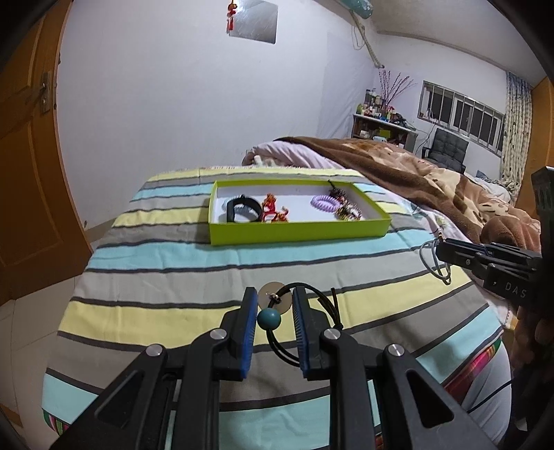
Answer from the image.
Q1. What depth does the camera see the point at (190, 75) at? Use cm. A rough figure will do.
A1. 92

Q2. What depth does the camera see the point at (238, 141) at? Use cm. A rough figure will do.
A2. 141

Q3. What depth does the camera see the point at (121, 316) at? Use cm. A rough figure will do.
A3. 17

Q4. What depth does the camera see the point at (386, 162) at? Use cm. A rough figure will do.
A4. 84

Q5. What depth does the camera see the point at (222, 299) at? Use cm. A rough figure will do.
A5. 21

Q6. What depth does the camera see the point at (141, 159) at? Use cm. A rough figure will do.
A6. 103

